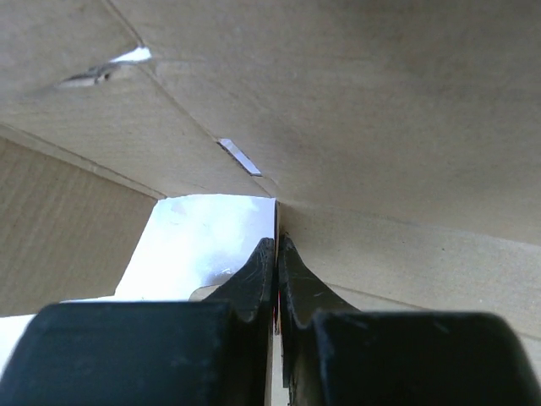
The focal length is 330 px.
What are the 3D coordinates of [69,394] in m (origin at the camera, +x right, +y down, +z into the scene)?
(-0.018, 0.017, 0.029)

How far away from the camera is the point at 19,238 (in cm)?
12.4

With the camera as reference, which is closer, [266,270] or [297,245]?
[266,270]

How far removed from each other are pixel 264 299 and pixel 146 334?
0.050 m

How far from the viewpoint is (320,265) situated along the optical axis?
0.174 m

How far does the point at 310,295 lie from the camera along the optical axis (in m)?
0.083

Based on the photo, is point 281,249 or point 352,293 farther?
point 352,293

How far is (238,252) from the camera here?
0.583ft

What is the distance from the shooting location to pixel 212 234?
181 millimetres

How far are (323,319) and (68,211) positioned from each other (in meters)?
0.140

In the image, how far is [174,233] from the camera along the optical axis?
18.6cm

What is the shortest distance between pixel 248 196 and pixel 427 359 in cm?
14.4

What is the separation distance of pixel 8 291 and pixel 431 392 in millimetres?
148

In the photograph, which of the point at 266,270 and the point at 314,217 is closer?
the point at 266,270

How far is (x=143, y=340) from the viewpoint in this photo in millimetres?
32

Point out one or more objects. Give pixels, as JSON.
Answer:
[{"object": "paper box", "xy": [380, 101]}]

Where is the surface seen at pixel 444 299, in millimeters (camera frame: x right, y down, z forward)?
(83, 47, 160)

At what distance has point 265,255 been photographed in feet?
0.385
